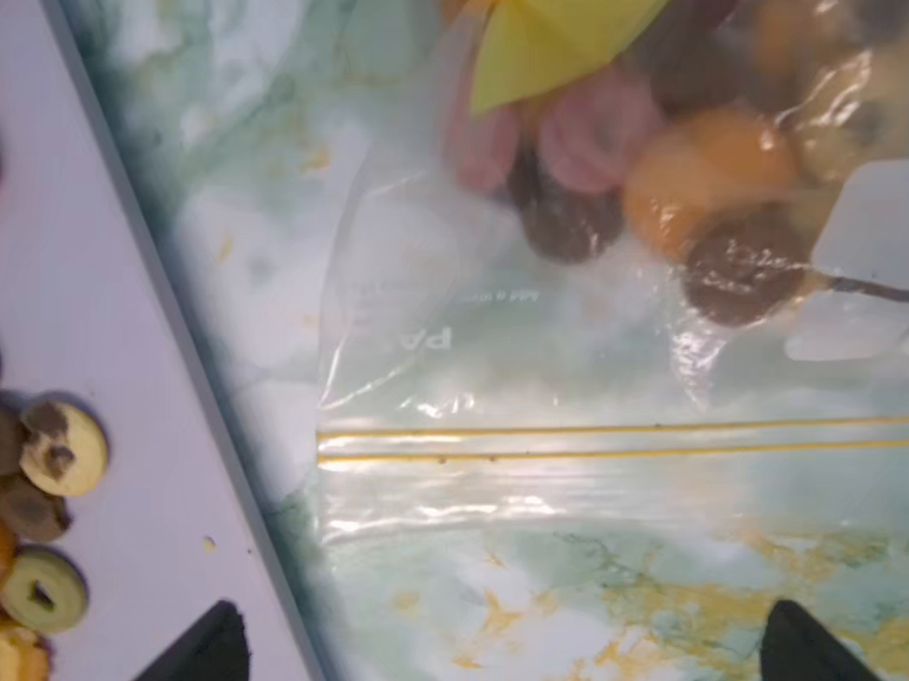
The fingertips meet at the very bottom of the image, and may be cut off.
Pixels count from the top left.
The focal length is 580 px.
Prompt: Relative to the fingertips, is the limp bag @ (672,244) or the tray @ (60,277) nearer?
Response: limp bag

